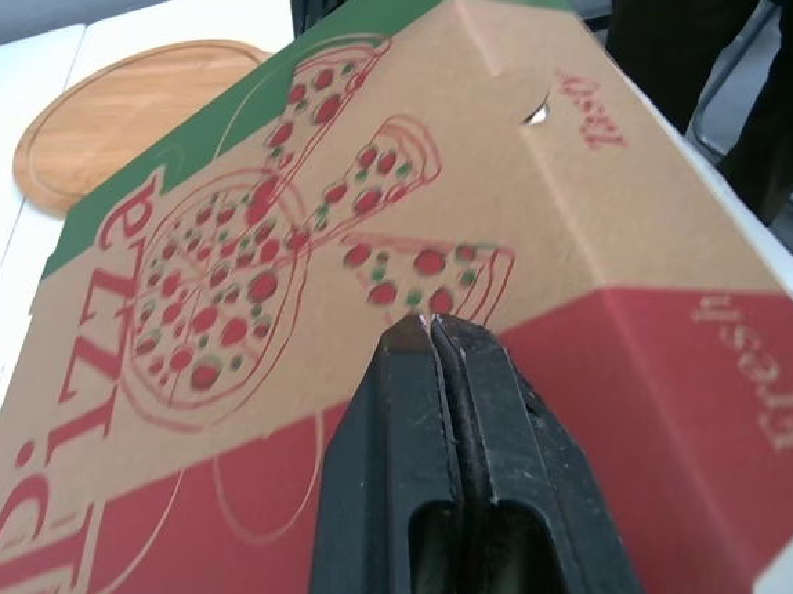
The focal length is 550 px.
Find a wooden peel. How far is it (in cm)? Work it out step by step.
Location: (105, 120)
Edge pixels: (19, 187), (211, 40)
Size in the image = sqrt((211 - 19)^2 + (187 - 40)^2) = 242 px
Real size: about 18.7 cm
Depth = focal length * real size / size in the image = 550 * 18.7 / 242 = 42.5 cm
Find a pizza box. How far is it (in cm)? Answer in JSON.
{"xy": [442, 152], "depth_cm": 13.1}
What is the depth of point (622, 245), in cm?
10.3
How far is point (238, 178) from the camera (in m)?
0.179
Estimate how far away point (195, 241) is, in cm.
17.8
